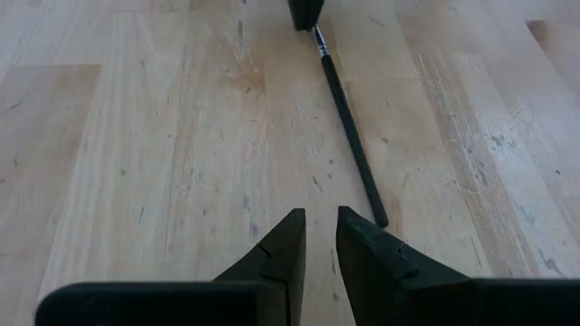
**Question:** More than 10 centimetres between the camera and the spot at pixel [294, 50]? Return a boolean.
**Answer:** true

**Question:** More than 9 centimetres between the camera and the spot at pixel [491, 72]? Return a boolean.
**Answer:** true

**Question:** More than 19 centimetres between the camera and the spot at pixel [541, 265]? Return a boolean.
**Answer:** false

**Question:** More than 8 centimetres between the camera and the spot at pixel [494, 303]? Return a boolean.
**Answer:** false

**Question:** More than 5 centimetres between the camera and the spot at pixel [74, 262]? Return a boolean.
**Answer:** true

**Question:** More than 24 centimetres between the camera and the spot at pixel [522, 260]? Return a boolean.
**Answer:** false

